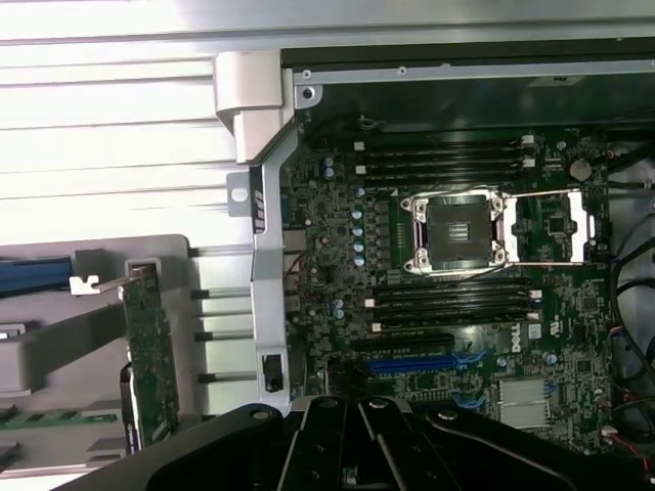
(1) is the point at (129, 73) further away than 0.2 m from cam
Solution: yes
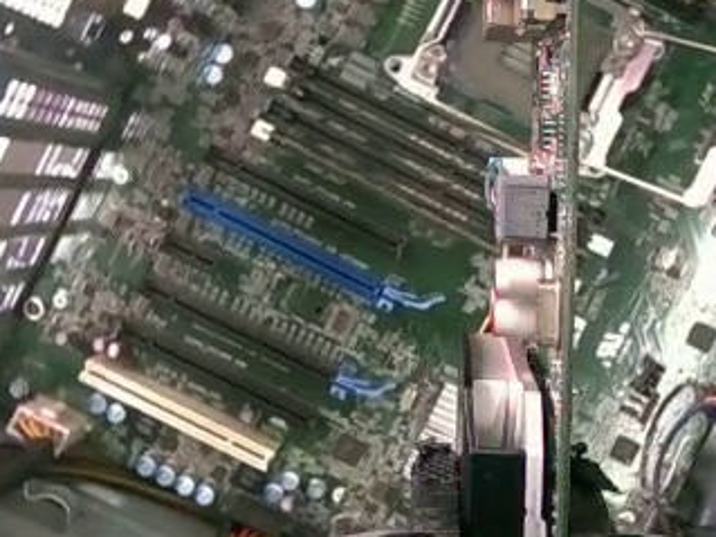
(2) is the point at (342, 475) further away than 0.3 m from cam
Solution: yes
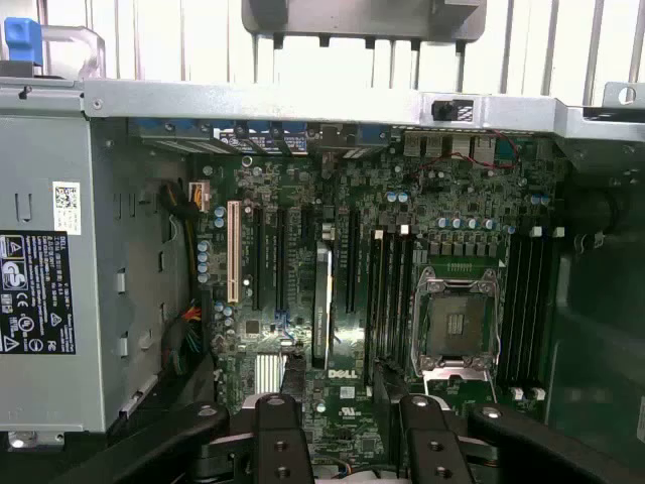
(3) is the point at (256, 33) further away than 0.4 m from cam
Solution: no
